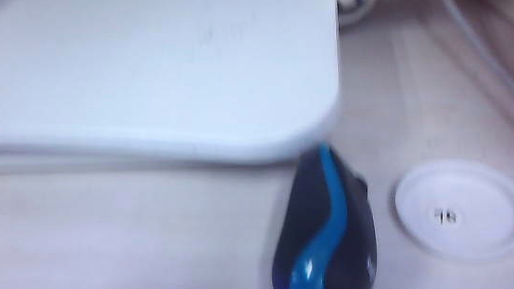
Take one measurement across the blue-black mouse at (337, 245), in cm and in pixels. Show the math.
Physical size ~ 4.5 cm
Edges: (281, 231), (376, 255)
Size in the image = sqrt((376 - 281)**2 + (255 - 231)**2) = 98 px
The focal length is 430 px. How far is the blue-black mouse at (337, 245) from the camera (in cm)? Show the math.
Distance = focal length * physical size / size in the image = 430 * 4.5 / 98 = 19.7 cm
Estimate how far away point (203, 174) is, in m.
0.30
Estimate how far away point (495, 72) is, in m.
0.31
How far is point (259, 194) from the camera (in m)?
0.28
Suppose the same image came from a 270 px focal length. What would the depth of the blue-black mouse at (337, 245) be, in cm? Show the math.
Distance = focal length * physical size / size in the image = 270 * 4.5 / 98 = 12.4 cm
